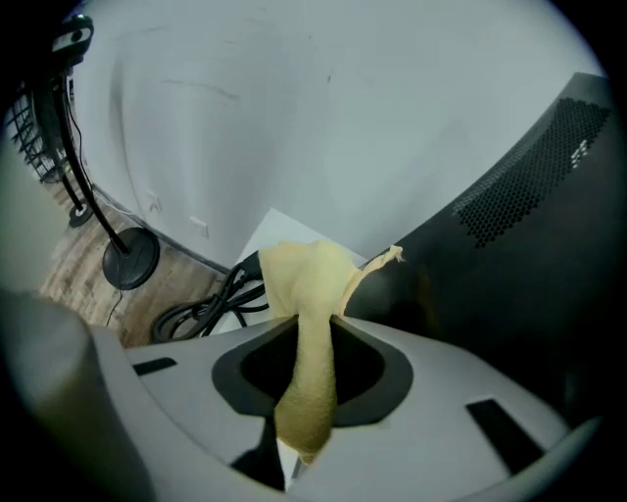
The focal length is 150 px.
Tell me: the surface at [400, 149] or the bunched pale yellow cloth at [305, 285], which is nearer the camera?
[A] the surface at [400, 149] [B] the bunched pale yellow cloth at [305, 285]

[B] the bunched pale yellow cloth at [305, 285]

Quick check: how far is the surface at [377, 145] from the bunched pale yellow cloth at [305, 285]?
[A] 101mm [B] 180mm [C] 322mm [D] 574mm

[C] 322mm

between the surface at [248, 117] and the surface at [244, 161] which is further from camera
[A] the surface at [248, 117] [B] the surface at [244, 161]

[B] the surface at [244, 161]

Find the depth of the surface at [437, 150].
[A] 134mm [B] 239mm [C] 42mm [D] 76mm

[B] 239mm

Next: the surface at [356, 225] or the surface at [377, 145], which is closer to the camera?
[A] the surface at [377, 145] [B] the surface at [356, 225]

[A] the surface at [377, 145]

Where along the depth axis is the surface at [259, 123], counting from the camera?
[A] 264mm [B] 1127mm [C] 546mm

[A] 264mm

The surface at [248, 117] from the surface at [259, 123], distance?
[A] 15mm [B] 31mm

[B] 31mm

